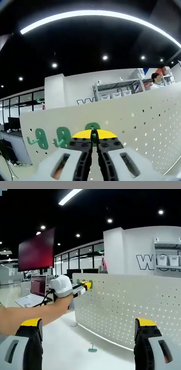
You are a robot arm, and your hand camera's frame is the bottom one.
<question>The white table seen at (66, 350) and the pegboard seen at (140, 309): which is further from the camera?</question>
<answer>white table</answer>
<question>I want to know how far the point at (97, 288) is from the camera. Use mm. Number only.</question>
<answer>414</answer>
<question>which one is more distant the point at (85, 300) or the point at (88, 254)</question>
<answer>point at (88, 254)</answer>
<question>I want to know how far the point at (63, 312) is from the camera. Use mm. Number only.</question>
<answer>299</answer>
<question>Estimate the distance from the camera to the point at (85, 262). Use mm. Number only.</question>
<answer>4580</answer>
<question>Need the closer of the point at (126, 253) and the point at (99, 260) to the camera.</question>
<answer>point at (126, 253)</answer>
